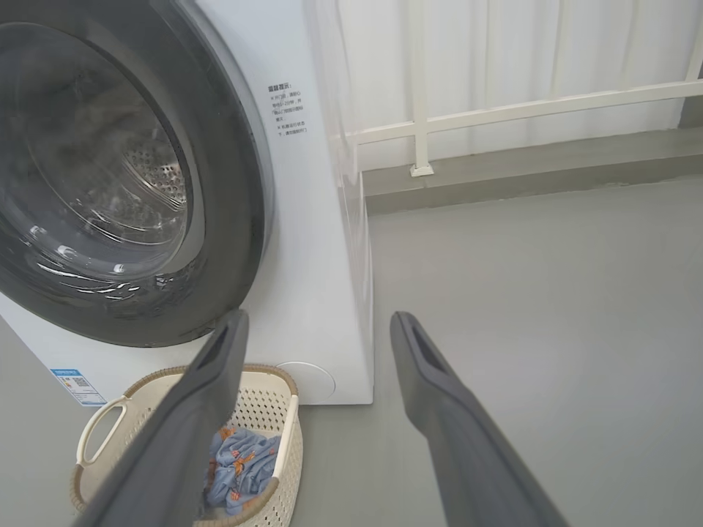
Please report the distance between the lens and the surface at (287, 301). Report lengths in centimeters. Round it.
47 cm
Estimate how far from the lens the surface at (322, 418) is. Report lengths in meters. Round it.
0.60 m
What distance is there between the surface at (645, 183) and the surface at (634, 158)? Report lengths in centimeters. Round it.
8 cm
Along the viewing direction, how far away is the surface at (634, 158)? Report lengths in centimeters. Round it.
116 cm
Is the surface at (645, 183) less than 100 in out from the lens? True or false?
True
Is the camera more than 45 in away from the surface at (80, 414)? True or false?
False
